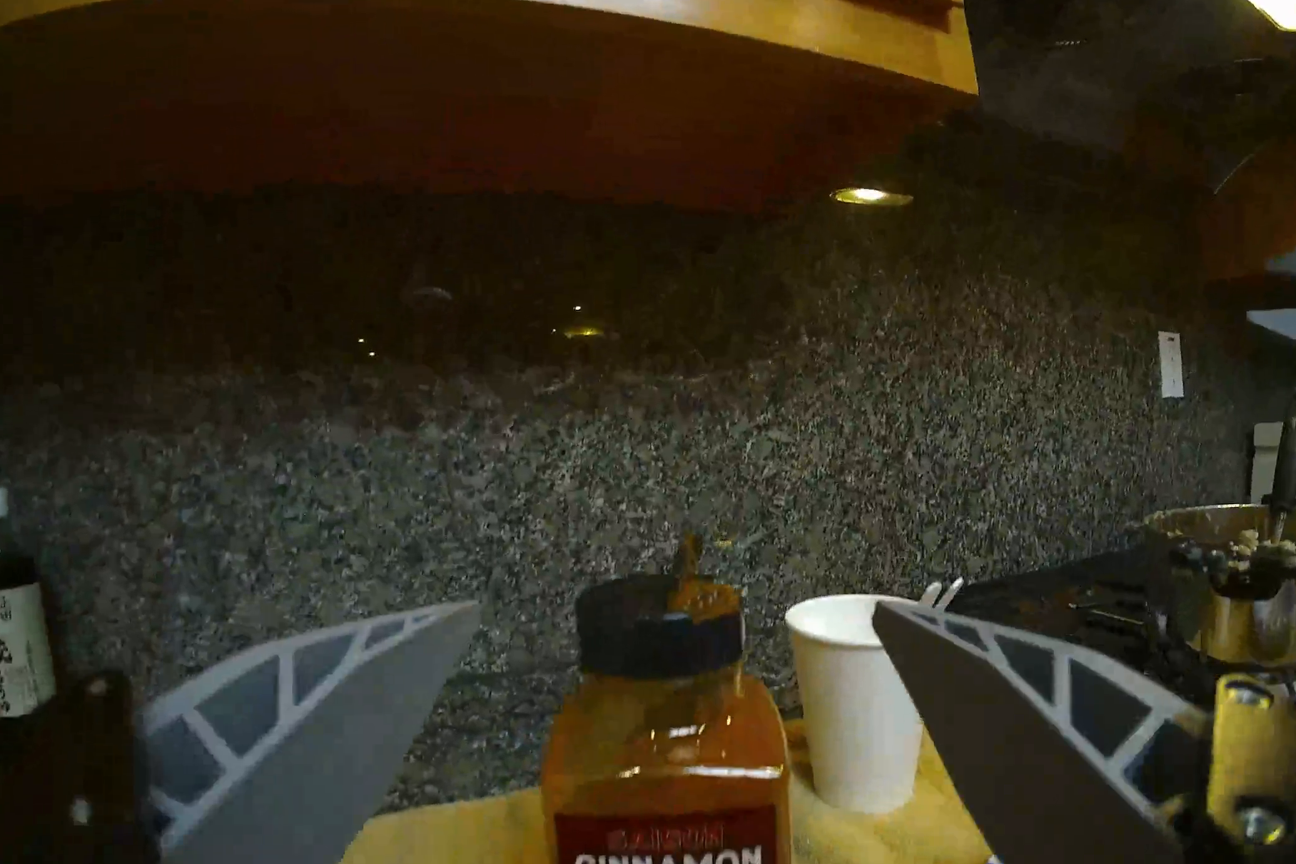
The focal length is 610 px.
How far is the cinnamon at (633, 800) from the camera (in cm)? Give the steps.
Actual size ~ 7.0 cm
Endpoints: (543, 800), (789, 800)
Size in pixels = 789 - 543 = 246 px
Distance from the camera = focal length * actual size / size in pixels = 610 * 7.0 / 246 = 17.4 cm
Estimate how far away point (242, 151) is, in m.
0.407
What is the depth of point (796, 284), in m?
0.671
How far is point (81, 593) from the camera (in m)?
0.436
